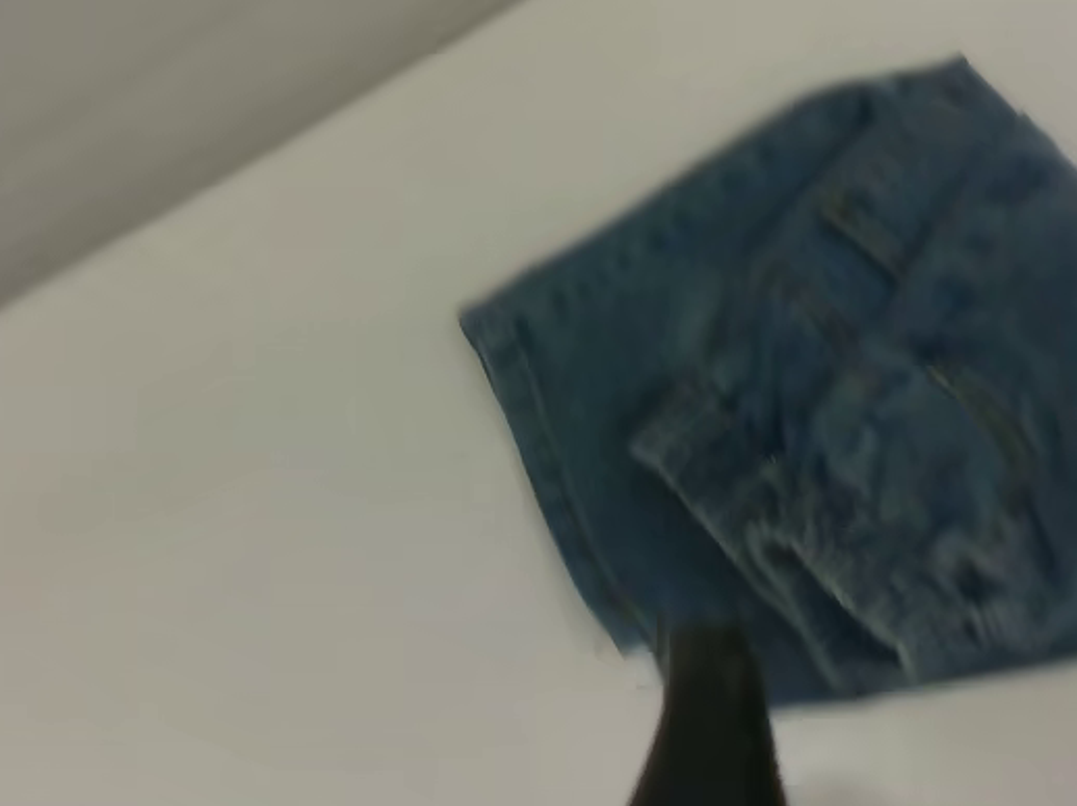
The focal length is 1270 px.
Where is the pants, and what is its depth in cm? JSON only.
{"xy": [870, 397], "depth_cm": 54.2}
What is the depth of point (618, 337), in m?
0.593
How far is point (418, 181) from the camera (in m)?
0.644
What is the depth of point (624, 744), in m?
0.556
